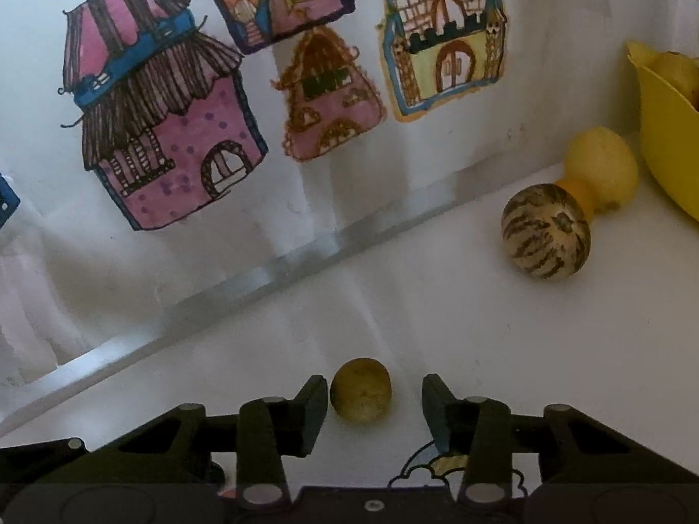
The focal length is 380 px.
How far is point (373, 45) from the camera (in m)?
0.141
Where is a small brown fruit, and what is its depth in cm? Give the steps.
Position in the image: (360, 388)
Edges: (361, 358), (361, 424)
Apparent size = 424 - 358 = 66 px
Physical size ≈ 2.9 cm
Distance = focal length · physical size / apparent size = 380 · 2.9 / 66 = 16.7 cm
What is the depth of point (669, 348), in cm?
15.6
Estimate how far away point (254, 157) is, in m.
0.151
